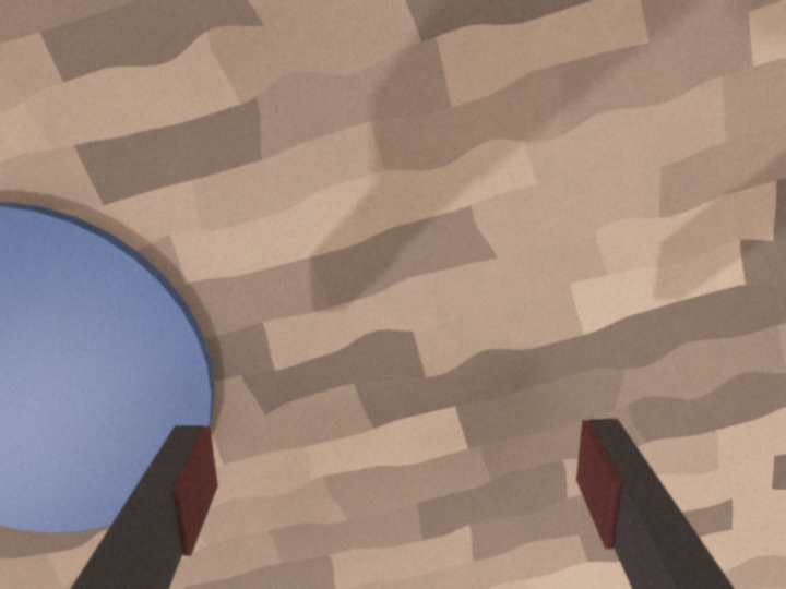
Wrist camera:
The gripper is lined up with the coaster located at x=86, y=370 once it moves 7 cm to the left and 0 cm up.
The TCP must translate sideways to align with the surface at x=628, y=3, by 5 cm to the right.
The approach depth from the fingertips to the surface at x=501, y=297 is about 4 cm.
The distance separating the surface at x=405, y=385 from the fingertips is 4 cm.
